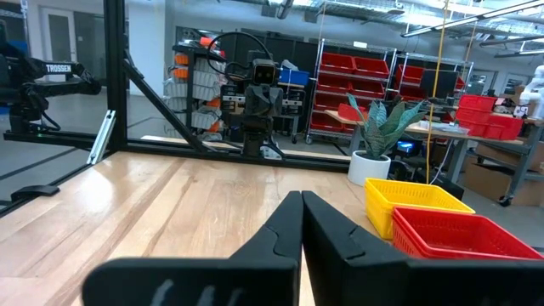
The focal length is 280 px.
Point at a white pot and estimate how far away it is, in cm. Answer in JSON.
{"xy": [365, 168], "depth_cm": 68.5}
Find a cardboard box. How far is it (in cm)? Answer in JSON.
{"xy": [488, 178], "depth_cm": 312.1}
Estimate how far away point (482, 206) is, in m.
2.821
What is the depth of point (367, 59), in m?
4.249
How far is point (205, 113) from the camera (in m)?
2.859
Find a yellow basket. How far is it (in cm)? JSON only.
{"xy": [392, 190], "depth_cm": 54.0}
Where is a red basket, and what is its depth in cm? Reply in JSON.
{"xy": [435, 235], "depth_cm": 43.0}
